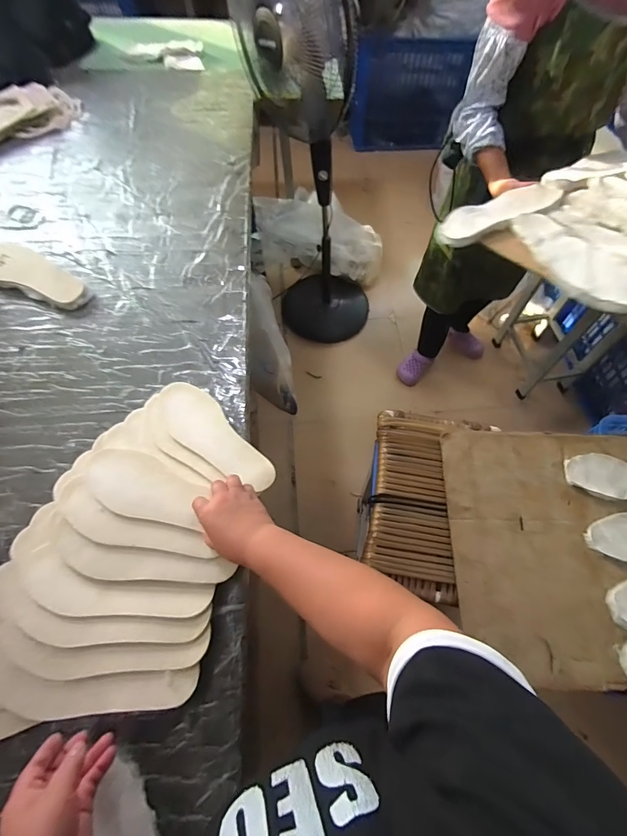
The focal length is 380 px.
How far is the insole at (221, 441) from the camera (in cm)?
62.5
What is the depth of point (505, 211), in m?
0.67
